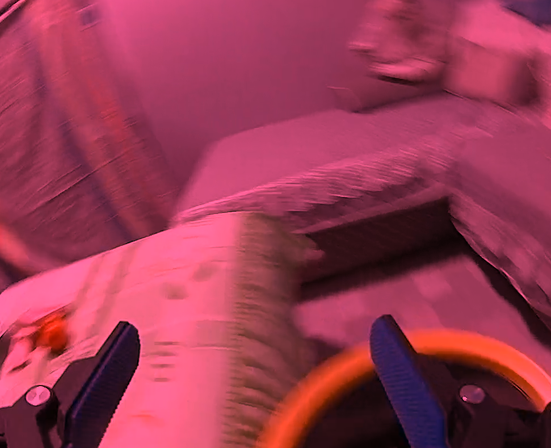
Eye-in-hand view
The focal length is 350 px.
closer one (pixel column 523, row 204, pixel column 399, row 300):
pixel column 523, row 204
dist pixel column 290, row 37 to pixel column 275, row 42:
8.8cm
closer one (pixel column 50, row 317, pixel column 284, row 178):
pixel column 50, row 317
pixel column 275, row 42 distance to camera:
174.9cm
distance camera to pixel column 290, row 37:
174.1cm
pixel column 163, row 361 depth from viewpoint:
34.1cm
